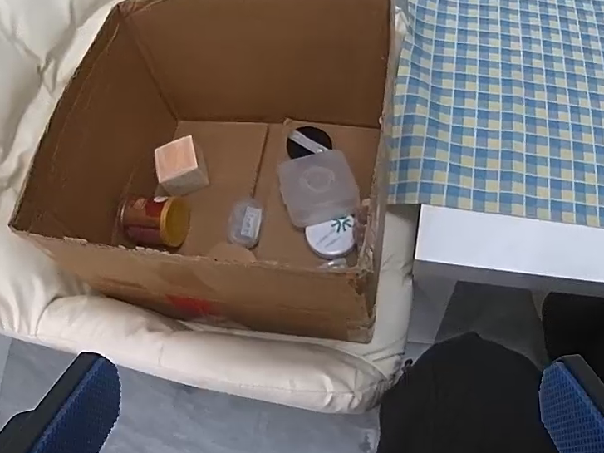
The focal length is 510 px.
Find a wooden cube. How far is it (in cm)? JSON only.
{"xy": [180, 162], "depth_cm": 57.8}
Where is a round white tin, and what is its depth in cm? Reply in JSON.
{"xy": [331, 236], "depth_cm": 54.5}
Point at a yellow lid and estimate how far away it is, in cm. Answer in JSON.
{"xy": [177, 224], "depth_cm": 56.2}
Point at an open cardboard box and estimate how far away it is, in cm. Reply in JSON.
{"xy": [241, 42], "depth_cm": 52.3}
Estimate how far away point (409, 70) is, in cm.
59.6
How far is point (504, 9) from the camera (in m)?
0.647
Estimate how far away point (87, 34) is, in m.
0.580
